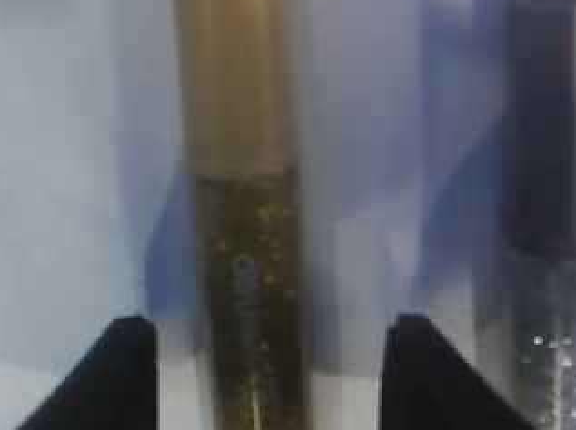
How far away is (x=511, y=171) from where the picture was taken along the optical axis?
0.367 feet

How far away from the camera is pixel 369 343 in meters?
0.130

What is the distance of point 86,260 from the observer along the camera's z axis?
12.1 cm

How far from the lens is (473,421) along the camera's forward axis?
9.3cm

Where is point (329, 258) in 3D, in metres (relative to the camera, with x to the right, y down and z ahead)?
(0.006, 0.006, 0.123)

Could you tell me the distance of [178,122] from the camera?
11.2cm

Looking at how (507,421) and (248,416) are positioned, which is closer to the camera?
(507,421)

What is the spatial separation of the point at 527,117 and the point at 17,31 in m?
0.062

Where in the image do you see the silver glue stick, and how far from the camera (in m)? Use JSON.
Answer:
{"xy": [560, 195], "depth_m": 0.109}

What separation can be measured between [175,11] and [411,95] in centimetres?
3.2

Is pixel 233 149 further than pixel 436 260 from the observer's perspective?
No

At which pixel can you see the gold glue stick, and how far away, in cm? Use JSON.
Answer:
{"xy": [246, 282], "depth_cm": 11.1}

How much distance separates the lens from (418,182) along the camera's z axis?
0.388ft

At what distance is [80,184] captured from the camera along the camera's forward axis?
116 millimetres

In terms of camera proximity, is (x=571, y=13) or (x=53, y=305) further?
(x=53, y=305)

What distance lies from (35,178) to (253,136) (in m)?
0.032

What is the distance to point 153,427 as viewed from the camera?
11.4 cm

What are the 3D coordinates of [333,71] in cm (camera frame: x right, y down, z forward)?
(0.6, -1.8, 11.0)

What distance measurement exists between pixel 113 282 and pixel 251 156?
0.032 metres
